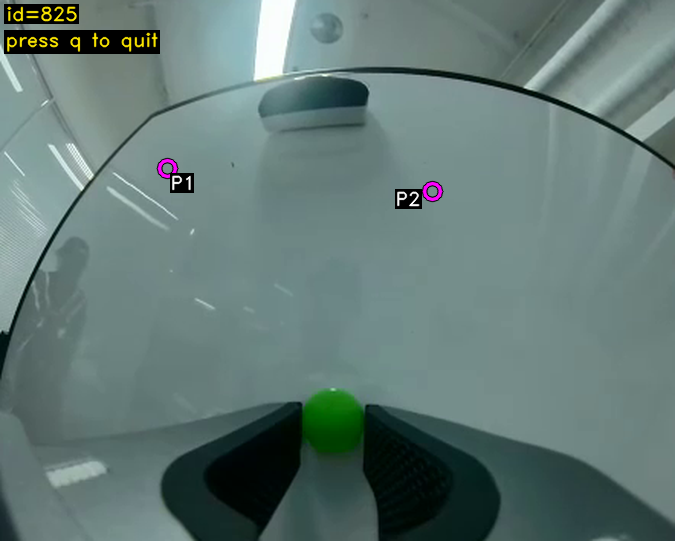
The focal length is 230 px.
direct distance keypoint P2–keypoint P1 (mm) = 315
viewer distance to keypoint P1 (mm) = 251
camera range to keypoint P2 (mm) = 167
